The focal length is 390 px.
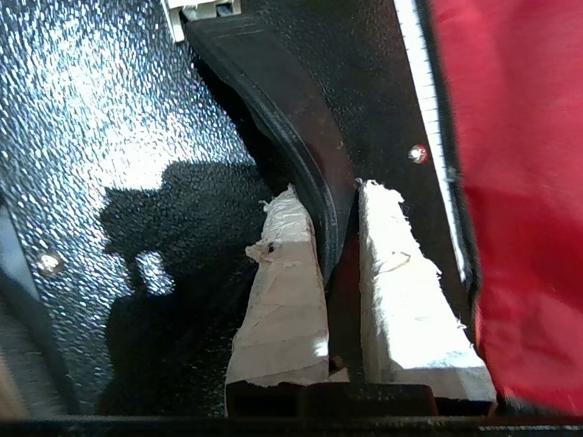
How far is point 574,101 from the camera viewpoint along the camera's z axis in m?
0.18

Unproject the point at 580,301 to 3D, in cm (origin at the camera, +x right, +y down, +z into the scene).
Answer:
(16.7, 4.8, 21.9)

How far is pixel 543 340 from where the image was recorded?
0.24 meters

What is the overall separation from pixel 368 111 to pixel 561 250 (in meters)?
0.13

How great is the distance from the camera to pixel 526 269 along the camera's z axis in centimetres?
23.7

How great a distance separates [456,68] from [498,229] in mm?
101

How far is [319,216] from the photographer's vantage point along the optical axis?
0.11 metres

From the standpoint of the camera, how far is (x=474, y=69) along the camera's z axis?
207 mm

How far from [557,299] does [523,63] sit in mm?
139

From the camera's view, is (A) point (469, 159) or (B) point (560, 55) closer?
(B) point (560, 55)

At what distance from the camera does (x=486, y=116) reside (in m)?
0.21

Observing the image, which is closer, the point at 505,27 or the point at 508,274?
the point at 505,27

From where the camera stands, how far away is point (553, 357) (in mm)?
234

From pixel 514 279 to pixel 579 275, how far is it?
37 millimetres

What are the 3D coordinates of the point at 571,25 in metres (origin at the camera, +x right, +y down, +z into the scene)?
(0.124, -0.086, 0.170)

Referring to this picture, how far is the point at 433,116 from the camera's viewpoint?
0.736 ft

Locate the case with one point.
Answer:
(112, 158)
